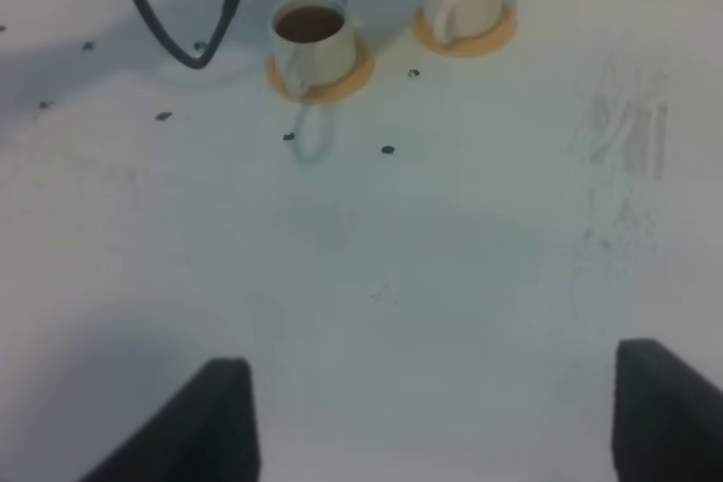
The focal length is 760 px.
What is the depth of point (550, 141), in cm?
47.7
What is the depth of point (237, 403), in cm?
10.7
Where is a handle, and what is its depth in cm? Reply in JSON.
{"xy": [443, 33], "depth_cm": 52.8}
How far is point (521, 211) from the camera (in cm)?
44.2
